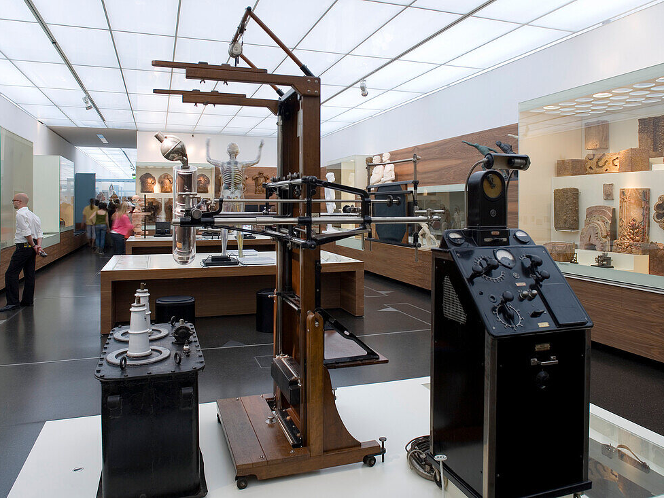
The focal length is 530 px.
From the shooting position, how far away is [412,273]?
8170 mm

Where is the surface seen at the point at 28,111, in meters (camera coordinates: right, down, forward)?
(-6.53, -2.96, 11.54)

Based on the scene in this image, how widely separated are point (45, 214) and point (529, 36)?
36.8 feet

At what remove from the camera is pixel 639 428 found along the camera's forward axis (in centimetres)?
250

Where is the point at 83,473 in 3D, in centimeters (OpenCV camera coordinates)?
(-102, 92, 219)

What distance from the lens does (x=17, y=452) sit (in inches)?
111

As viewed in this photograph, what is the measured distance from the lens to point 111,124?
42.8 feet

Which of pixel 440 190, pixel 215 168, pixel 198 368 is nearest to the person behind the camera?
pixel 198 368

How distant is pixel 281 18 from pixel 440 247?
4.45 meters

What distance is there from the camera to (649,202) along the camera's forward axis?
432 centimetres

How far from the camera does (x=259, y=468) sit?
210 cm

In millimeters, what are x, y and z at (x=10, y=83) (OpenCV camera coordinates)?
(-5283, -2727, 8806)

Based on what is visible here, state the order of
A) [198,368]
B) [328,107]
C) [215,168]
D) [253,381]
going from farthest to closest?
[215,168], [328,107], [253,381], [198,368]

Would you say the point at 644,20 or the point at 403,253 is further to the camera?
the point at 403,253

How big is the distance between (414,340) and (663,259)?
225cm

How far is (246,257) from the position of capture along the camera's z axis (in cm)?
685

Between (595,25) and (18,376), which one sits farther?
(595,25)

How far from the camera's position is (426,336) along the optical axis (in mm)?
5350

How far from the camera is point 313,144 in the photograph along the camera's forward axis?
2273 millimetres

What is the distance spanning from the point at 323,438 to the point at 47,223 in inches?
480

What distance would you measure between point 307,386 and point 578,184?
392 centimetres

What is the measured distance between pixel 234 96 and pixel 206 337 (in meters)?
3.32
